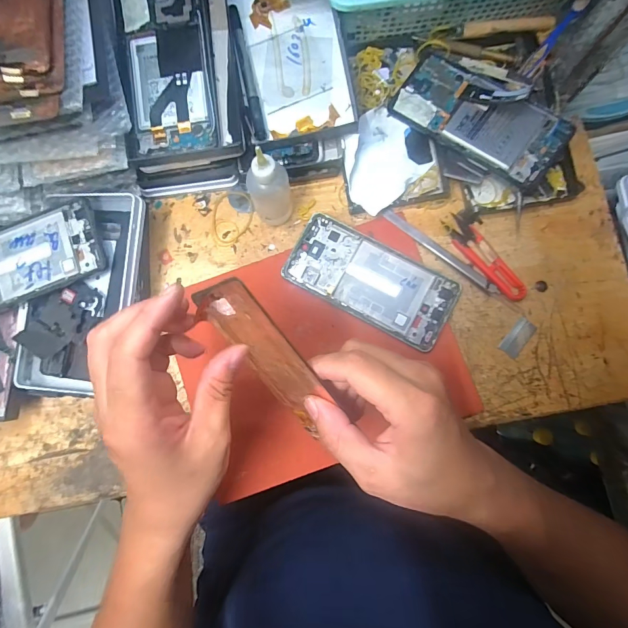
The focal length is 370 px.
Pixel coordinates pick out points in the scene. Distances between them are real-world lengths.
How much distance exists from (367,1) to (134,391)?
1.185 ft

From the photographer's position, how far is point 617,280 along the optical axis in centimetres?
34.6

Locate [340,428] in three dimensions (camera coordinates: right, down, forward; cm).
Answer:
(1.7, 7.2, 23.1)

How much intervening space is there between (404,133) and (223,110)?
0.562 feet

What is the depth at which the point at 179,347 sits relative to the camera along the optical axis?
252 mm

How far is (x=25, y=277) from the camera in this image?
1.106 feet

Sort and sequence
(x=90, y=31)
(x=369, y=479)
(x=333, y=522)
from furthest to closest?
(x=333, y=522) > (x=90, y=31) > (x=369, y=479)

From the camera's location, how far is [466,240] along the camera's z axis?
1.188ft

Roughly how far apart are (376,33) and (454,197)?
0.179 meters

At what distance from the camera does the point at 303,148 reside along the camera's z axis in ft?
1.110

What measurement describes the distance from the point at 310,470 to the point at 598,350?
0.941 feet

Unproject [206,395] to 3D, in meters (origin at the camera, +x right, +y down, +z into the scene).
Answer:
(-0.067, 0.051, 0.230)

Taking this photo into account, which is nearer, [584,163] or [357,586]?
[357,586]

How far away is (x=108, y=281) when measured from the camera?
1.113 ft

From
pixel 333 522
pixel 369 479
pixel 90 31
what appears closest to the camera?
pixel 369 479

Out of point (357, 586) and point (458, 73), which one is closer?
point (357, 586)

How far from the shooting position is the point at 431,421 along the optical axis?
0.669 ft

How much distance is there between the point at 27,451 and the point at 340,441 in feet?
1.041

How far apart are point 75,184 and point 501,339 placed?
423 millimetres

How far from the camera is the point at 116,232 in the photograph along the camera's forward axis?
0.344 m

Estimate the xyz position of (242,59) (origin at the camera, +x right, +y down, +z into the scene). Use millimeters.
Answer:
(-65, -232, 335)

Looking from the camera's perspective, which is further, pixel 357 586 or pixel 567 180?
pixel 567 180

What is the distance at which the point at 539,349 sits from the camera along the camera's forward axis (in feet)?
1.125
